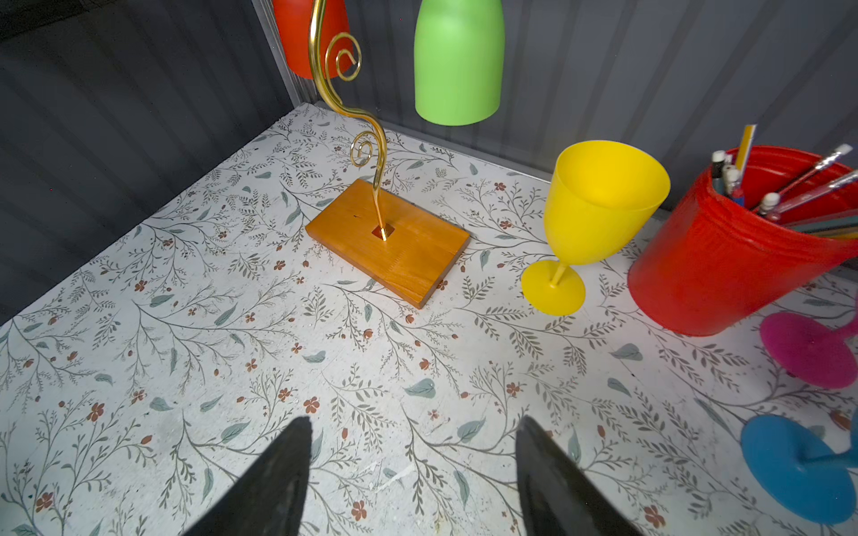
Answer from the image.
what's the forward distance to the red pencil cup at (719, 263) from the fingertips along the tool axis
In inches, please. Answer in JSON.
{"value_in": 6.5}
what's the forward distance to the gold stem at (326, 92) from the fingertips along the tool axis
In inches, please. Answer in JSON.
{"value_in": 9.3}
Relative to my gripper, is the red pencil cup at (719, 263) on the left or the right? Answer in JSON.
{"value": "right"}
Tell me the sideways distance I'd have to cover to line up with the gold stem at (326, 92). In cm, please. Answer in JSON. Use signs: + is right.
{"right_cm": -7.2}
